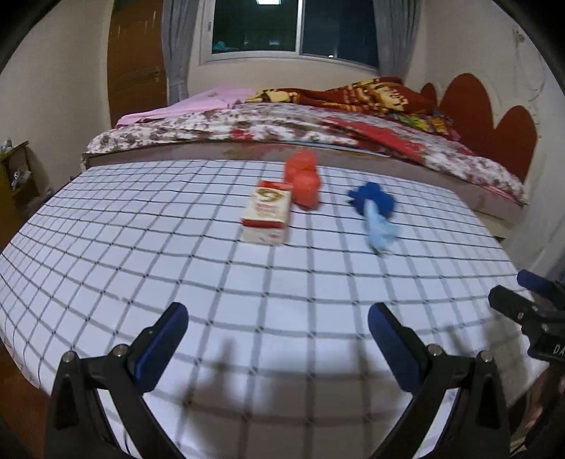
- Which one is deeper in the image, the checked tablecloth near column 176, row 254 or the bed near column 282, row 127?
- The bed
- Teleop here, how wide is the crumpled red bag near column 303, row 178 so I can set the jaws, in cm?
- 4.9 centimetres
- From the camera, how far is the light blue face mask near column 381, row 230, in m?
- 0.249 metres
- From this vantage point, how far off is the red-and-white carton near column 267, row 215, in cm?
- 24.8 centimetres
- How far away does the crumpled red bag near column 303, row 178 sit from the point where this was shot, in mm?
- 306 millimetres
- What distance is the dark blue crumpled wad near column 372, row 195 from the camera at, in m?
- 0.292 metres
